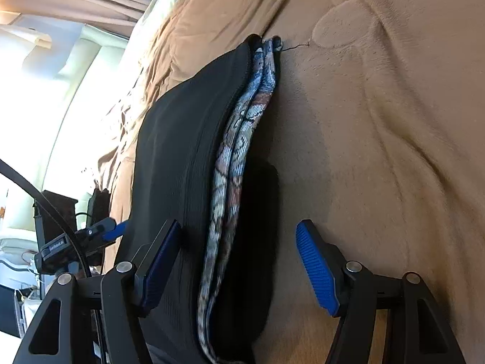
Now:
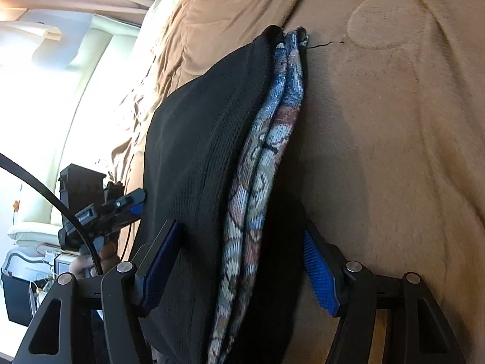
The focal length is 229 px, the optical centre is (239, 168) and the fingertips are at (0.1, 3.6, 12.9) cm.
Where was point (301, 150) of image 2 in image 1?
[274, 130]
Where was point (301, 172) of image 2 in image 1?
[273, 150]
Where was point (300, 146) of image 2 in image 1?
[273, 127]
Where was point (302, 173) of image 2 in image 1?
[274, 151]
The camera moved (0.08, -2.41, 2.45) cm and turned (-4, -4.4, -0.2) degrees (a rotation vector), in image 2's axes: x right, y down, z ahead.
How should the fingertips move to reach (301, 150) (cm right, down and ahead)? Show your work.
Same point in image 1: (274, 130)
Lens distortion: small
Without the rotation = (274, 130) rotated by (4, 4.4, 0.2) degrees = (293, 113)
Shift in y = 113 − 150 = -37 px
Pixels from centre = 113 − 168 = -55 px
Depth = (focal length × move down − pixels from centre × move ahead) ÷ shift = (229 × (-2.41) − (-55) × 2.45) ÷ (-37) = (-551.89 − (-134.75)) ÷ (-37) = -417.14 ÷ (-37) = 11.3 cm
Right of the camera = (x − centre x) × depth ÷ focal length = (301 − 239) × 11.3 ÷ 229 = 3.1 cm
Down from the camera = (y − centre y) × depth ÷ focal length = (150 − 168) × 11.3 ÷ 229 = -0.9 cm
From the fingertips = (right, down, depth) − fingertips = (3.1, -0.9, 11.3) − (0.1, 3.6, 12.9) = (3.0, -4.5, -1.6) cm
If I closed now, would that point be between the fingertips? no
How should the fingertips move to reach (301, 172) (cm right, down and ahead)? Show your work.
Same point in image 1: (273, 150)
Lens distortion: small
Without the rotation = (273, 150) rotated by (4, 4.4, 0.2) degrees = (292, 134)
Shift in y = 134 − 172 = -38 px
Pixels from centre = 134 − 168 = -34 px
Depth = (focal length × move down − pixels from centre × move ahead) ÷ shift = (229 × (-2.41) − (-34) × 2.45) ÷ (-38) = (-551.89 − (-83.3)) ÷ (-38) = -468.59 ÷ (-38) = 12.3 cm
Right of the camera = (x − centre x) × depth ÷ focal length = (301 − 239) × 12.3 ÷ 229 = 3.3 cm
Down from the camera = (y − centre y) × depth ÷ focal length = (172 − 168) × 12.3 ÷ 229 = 0.2 cm
From the fingertips = (right, down, depth) − fingertips = (3.3, 0.2, 12.3) − (0.1, 3.6, 12.9) = (3.2, -3.4, -0.6) cm
If I closed now, would that point be between the fingertips? no
